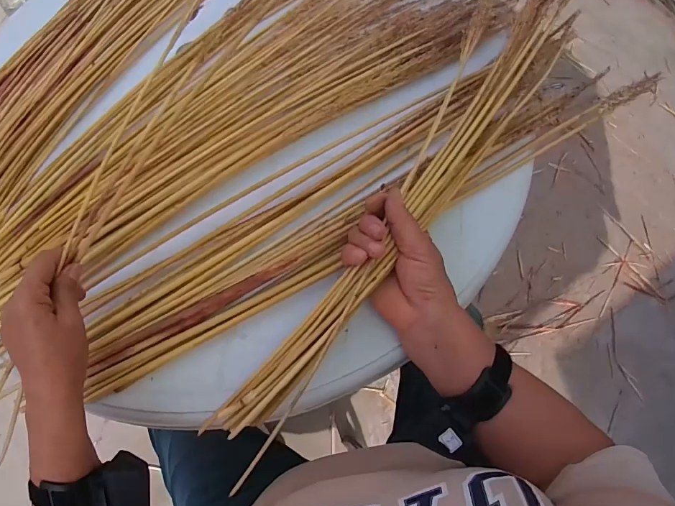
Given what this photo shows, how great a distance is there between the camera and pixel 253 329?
0.40 metres

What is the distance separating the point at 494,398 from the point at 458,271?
128 millimetres

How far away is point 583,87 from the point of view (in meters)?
0.52

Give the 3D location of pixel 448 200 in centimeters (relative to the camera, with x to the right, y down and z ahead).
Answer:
(10.4, -4.7, 40.2)

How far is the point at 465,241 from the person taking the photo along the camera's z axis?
42.5 cm

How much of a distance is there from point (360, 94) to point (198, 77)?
0.649 feet

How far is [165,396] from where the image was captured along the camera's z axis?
374mm

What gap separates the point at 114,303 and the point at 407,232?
0.913 ft

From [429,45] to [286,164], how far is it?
248 mm

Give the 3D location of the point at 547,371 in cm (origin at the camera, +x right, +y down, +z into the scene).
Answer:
(59.5, 32.7, 110.5)

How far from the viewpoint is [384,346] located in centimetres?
39.4

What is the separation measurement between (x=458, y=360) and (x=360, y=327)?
0.09 metres

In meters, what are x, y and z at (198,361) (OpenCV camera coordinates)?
(-0.124, 0.101, 0.381)

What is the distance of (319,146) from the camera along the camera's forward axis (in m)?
0.45

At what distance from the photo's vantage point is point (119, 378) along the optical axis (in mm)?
358

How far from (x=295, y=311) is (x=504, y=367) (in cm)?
19.7

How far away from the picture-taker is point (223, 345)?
389mm

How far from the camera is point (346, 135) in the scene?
0.46 m
